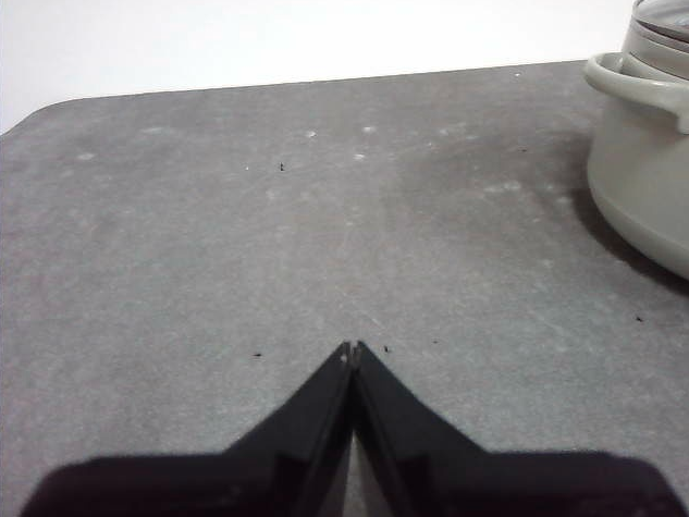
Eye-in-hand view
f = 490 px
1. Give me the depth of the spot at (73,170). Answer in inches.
~19.3 in.
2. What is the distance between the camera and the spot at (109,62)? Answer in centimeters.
~66.9 cm.
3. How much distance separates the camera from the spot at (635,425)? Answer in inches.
~8.9 in.
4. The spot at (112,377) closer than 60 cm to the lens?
Yes.
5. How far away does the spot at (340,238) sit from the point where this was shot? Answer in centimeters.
~36.5 cm.
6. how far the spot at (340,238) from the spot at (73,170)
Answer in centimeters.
~30.0 cm.
